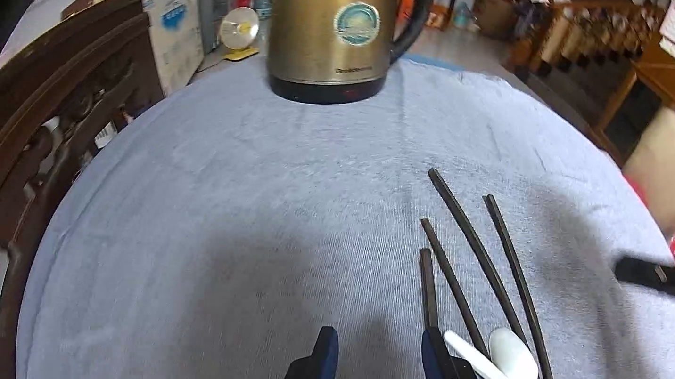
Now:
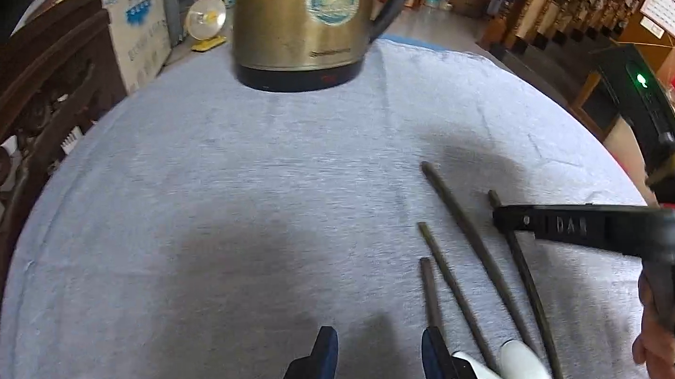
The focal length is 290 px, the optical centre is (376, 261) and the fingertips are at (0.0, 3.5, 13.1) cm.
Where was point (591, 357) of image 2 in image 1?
[582, 354]
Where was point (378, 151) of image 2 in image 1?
[391, 158]
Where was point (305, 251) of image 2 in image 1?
[317, 243]
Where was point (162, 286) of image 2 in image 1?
[186, 267]
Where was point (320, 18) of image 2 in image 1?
[346, 39]
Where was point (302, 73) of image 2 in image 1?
[329, 87]
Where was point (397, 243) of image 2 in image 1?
[401, 234]
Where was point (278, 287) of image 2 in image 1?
[289, 281]
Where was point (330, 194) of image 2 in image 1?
[346, 191]
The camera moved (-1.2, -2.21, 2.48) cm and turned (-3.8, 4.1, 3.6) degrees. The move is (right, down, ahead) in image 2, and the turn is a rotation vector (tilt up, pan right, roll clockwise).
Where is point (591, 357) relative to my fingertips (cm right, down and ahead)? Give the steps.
In image 1: (582, 354)
Lens distortion: too large to triangulate
Depth by eye ~ 17.2 cm
Right of the camera ~ 16.9 cm
Down from the camera ~ 7.5 cm
From the fingertips = (right, down, depth) - fingertips = (16.9, 7.5, 17.2) - (0.0, 3.5, 13.1) = (16.9, 4.0, 4.1) cm
Is that point where the fingertips would close? no
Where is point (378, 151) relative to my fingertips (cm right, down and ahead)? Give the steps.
In image 1: (391, 158)
Lens distortion: small
With the camera's turn undone = (391, 158) rotated by (3.8, -4.1, -3.6) degrees = (363, 136)
Shift in x = 363 - 378 = -15 px
Pixels from centre = 363 - 376 = -13 px
Depth = (focal length * move right - pixels from centre * move ahead) / shift = (290 * (-1.2) - (-13) * 2.48) / (-15) = (-348 - (-32.24)) / (-15) = -315.76 / (-15) = 21.1 cm
Right of the camera ~ 0.1 cm
Down from the camera ~ -8.4 cm
From the fingertips = (right, down, depth) - fingertips = (0.1, -8.4, 21.1) - (0.0, 3.5, 13.1) = (0.1, -11.9, 8.0) cm
Is that point where the fingertips would close? no
